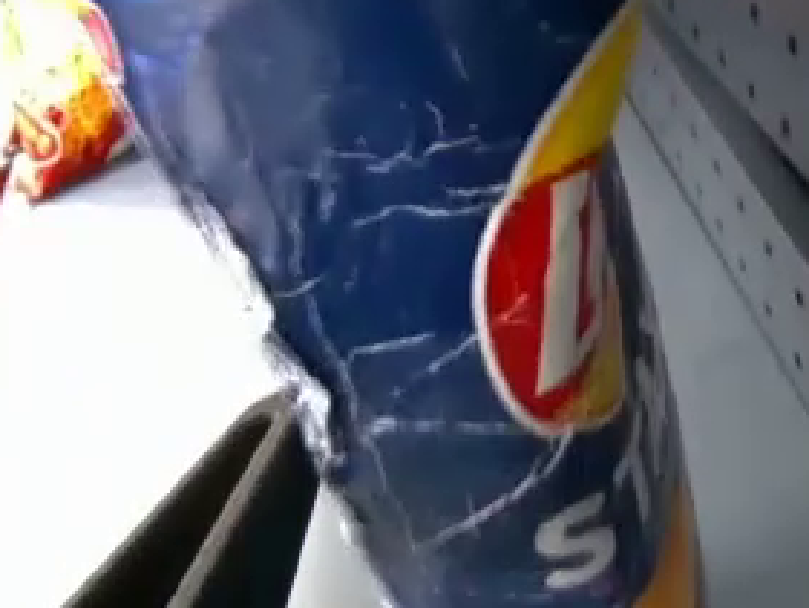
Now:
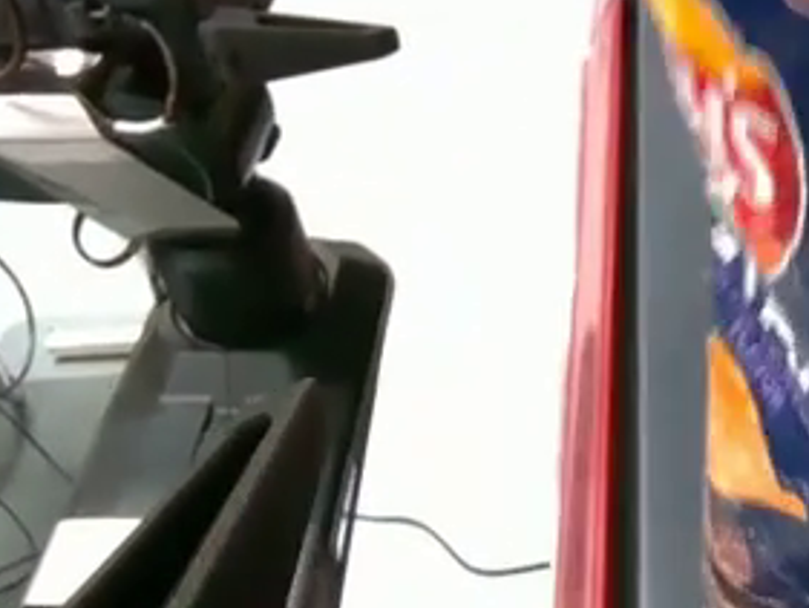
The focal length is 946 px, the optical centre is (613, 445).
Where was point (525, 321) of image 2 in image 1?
hidden
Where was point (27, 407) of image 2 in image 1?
out of view
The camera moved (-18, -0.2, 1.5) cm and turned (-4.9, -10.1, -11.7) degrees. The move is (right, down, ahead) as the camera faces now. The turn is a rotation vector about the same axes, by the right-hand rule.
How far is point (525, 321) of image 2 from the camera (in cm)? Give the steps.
In image 1: hidden, so can't triangulate
Estimated depth ≈ 167.6 cm
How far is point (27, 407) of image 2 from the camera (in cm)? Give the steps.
In image 1: out of view, so can't triangulate
Estimated depth ≈ 166.5 cm
